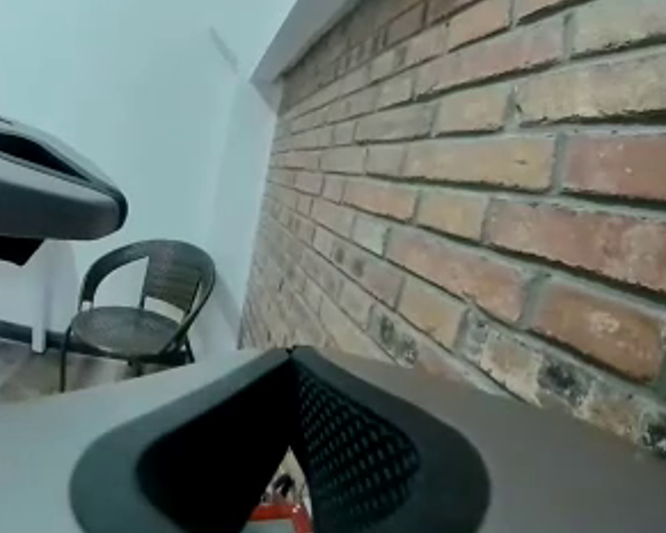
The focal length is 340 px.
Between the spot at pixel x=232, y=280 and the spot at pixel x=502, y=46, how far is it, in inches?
55in
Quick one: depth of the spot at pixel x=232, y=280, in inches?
60in
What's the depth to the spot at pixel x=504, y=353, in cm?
31cm
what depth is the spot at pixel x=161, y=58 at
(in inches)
47in
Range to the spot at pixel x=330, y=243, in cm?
70cm
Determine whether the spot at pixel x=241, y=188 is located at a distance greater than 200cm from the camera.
no
